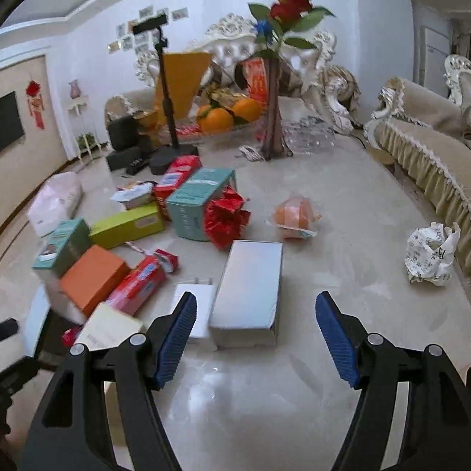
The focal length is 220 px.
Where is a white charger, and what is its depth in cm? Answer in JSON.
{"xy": [204, 305], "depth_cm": 14.9}
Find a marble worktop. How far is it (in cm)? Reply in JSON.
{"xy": [344, 224], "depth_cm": 24.8}
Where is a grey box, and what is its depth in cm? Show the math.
Position in the image: (248, 290)
Endpoints: (216, 293), (279, 297)
Apparent span = sqrt((279 - 216)**2 + (297 - 293)**2) = 63 px
Real span ~ 4.0 cm
Distance = focal length * real span / apparent span = 220 * 4.0 / 63 = 14.0 cm
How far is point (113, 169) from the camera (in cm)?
44.3
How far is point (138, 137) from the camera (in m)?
0.460
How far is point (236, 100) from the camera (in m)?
0.647
